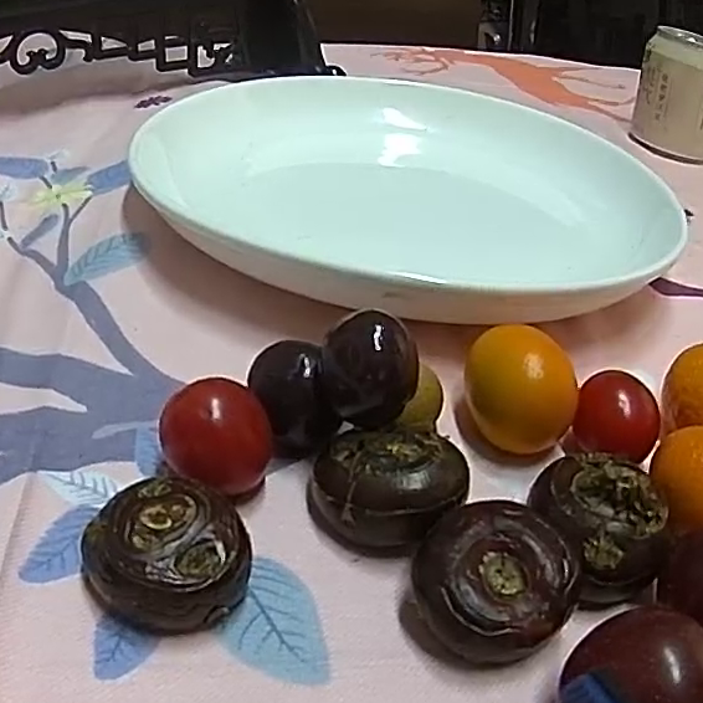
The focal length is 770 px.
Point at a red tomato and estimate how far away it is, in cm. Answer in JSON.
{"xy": [215, 427], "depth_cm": 20.0}
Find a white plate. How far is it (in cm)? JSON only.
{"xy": [353, 193], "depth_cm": 35.4}
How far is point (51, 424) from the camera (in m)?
0.234
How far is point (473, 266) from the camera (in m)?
0.300
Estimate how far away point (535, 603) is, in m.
0.165
